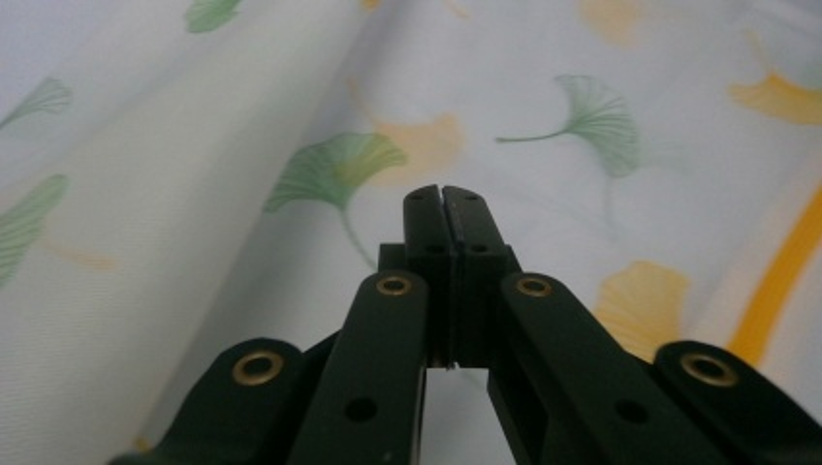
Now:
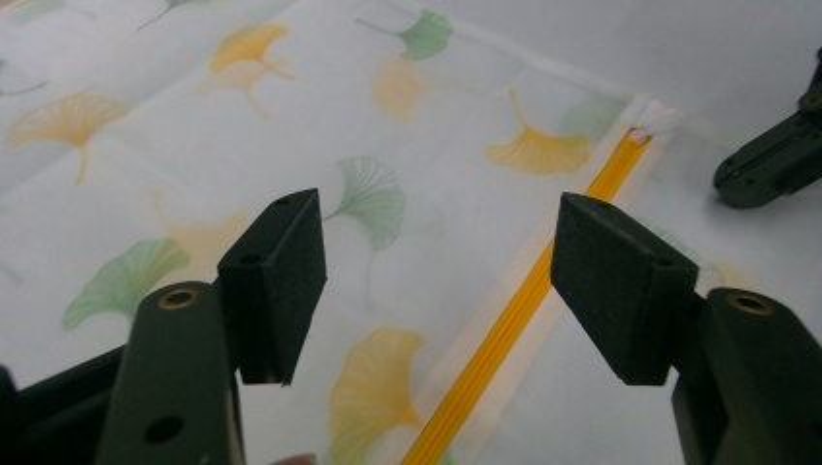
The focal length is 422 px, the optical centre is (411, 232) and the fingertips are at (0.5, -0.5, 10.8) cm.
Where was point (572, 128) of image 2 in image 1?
[816, 81]
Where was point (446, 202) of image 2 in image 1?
[689, 137]
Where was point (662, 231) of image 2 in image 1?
out of view
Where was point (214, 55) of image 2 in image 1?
out of view
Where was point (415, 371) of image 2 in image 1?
[683, 313]
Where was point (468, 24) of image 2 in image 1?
out of view
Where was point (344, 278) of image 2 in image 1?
[580, 200]
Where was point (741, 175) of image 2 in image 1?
out of view
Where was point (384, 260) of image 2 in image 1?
[624, 188]
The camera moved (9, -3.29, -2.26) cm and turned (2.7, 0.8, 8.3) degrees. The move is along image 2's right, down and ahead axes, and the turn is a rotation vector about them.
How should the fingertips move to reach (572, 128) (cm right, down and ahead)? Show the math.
Match in image 1: (816, 81)
Lens distortion: small
With the camera's turn undone = (816, 81) rotated by (-2.7, -0.8, -8.3) degrees = (774, 50)
Parallax in x = 774 − 572 = 202 px
Pixels from centre = 774 − 411 = 363 px
Depth = (focal length × move right − pixels from centre × move ahead) ÷ parallax = (422 × 9 − 363 × (-2.26)) ÷ 202 = (3798 − (-820.38)) ÷ 202 = 4618.38 ÷ 202 = 22.9 cm
Right of the camera = (x − centre x) × depth ÷ focal length = (572 − 411) × 22.9 ÷ 422 = 8.7 cm
Down from the camera = (y − centre y) × depth ÷ focal length = (128 − 232) × 22.9 ÷ 422 = -5.6 cm
Offset = (right, down, depth) − fingertips = (8.7, -5.6, 22.9) − (0.5, -0.5, 10.8) = (8.2, -5.1, 12.1) cm
Between the fingers? no
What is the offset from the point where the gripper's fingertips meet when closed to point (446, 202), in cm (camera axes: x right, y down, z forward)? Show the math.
Match in image 1: (689, 137)
Lens distortion: small
With the camera's turn undone = (689, 137) rotated by (-2.7, -0.8, -8.3) degrees = (663, 121)
Parallax in x = 663 − 446 = 217 px
Pixels from centre = 663 − 411 = 252 px
Depth = (focal length × move right − pixels from centre × move ahead) ÷ parallax = (422 × 9 − 252 × (-2.26)) ÷ 217 = (3798 − (-569.52)) ÷ 217 = 4367.52 ÷ 217 = 20.1 cm
Right of the camera = (x − centre x) × depth ÷ focal length = (446 − 411) × 20.1 ÷ 422 = 1.7 cm
Down from the camera = (y − centre y) × depth ÷ focal length = (202 − 232) × 20.1 ÷ 422 = -1.4 cm
Offset = (right, down, depth) − fingertips = (1.7, -1.4, 20.1) − (0.5, -0.5, 10.8) = (1.2, -0.9, 9.3) cm
Between the fingers? no
